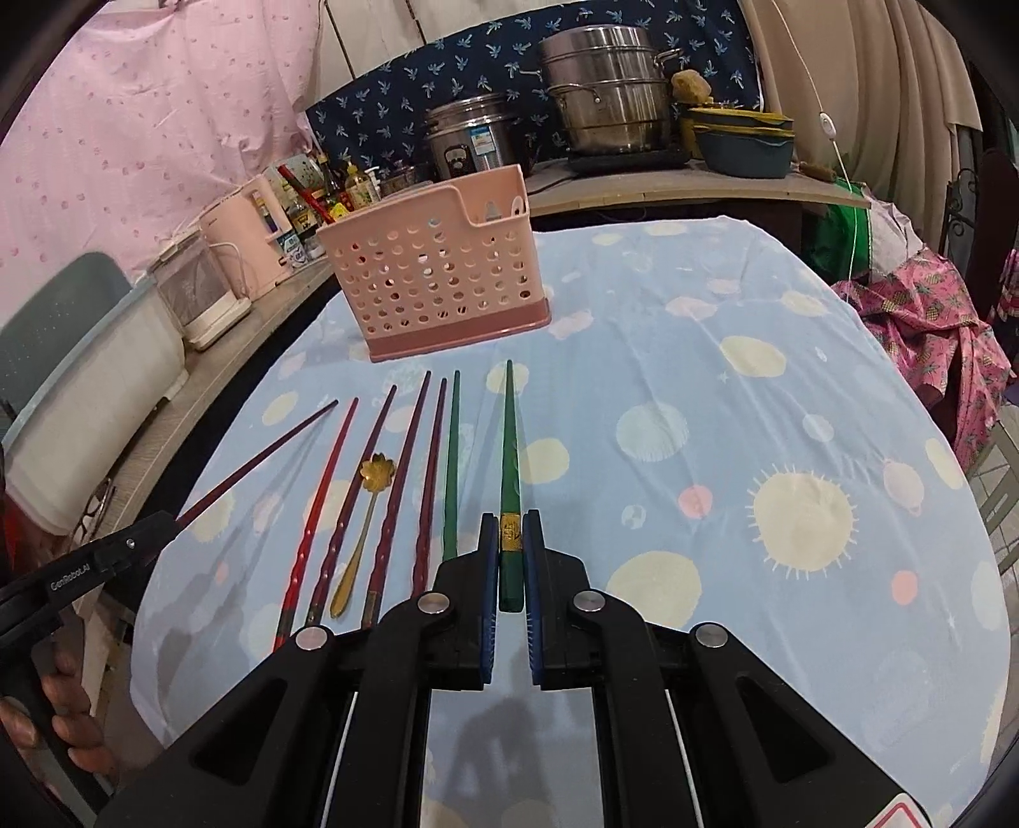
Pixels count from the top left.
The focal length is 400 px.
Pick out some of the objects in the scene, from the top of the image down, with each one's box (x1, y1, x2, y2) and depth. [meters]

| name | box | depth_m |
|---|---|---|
| stainless steel pot | [549, 80, 671, 155] | 0.628 |
| pink plastic basket | [318, 166, 550, 361] | 0.311 |
| pink plastic container | [199, 175, 293, 301] | 0.644 |
| red chopstick | [361, 371, 431, 629] | 0.205 |
| red chopstick | [411, 378, 447, 597] | 0.204 |
| red chopstick | [306, 385, 397, 625] | 0.204 |
| red chopstick | [273, 397, 359, 652] | 0.200 |
| gold spoon | [330, 453, 395, 618] | 0.259 |

